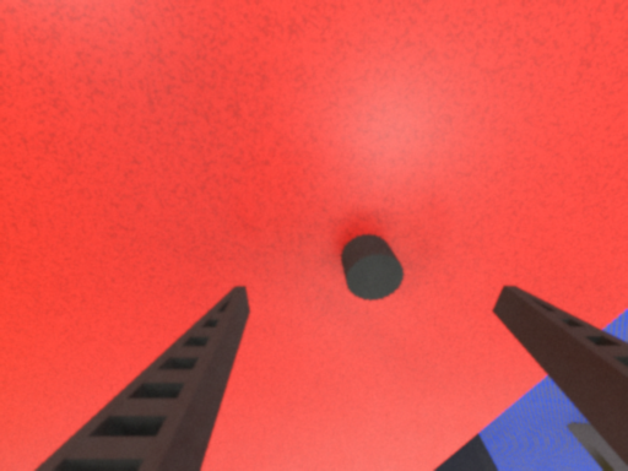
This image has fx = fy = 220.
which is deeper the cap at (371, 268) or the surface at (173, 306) It's the surface at (173, 306).
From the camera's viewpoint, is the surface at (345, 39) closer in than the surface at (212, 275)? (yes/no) Yes.
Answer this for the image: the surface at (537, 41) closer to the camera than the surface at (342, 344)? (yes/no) Yes.
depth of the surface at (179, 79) Looks like 8.5 centimetres.
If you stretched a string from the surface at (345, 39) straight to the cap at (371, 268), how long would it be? approx 8.9 centimetres
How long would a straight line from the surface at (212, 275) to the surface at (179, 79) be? approx 9.3 centimetres
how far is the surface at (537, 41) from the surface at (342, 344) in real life Around 17.6 centimetres.
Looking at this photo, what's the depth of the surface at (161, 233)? Close to 11.5 centimetres.
